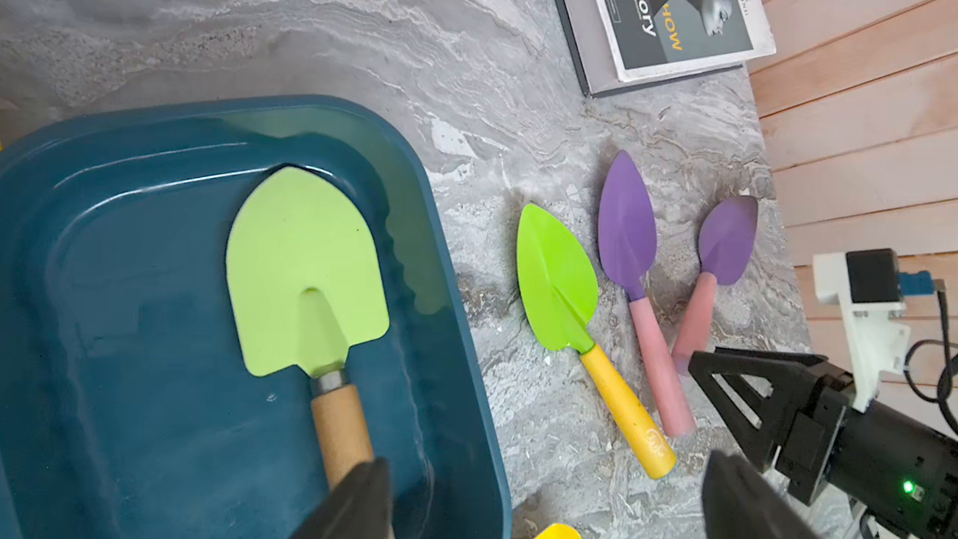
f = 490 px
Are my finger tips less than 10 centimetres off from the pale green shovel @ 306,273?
No
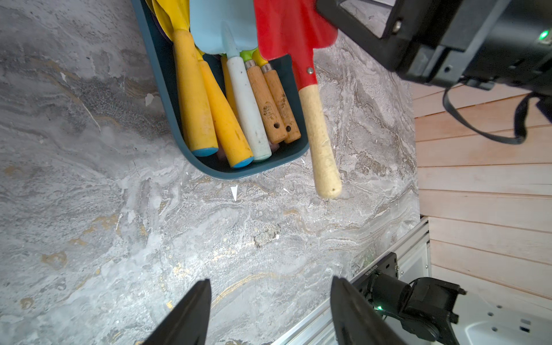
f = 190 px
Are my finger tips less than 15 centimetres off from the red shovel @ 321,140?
Yes
